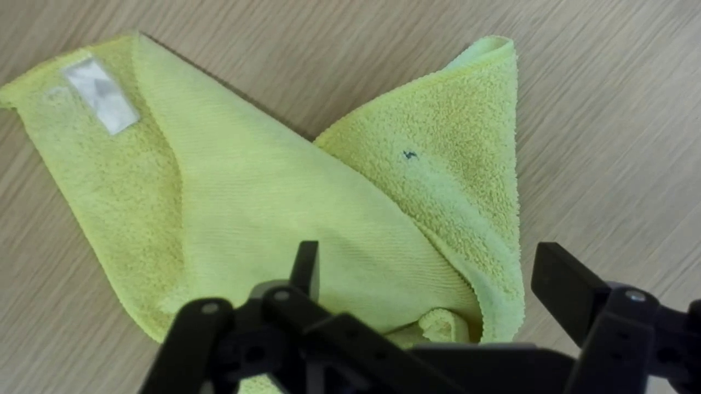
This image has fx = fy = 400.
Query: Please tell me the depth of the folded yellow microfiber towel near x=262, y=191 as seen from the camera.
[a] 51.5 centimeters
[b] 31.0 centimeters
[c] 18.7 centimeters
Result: c
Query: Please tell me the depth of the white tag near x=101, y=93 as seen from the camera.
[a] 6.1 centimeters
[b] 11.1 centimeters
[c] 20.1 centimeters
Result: c
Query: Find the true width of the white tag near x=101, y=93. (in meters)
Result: 0.018 meters
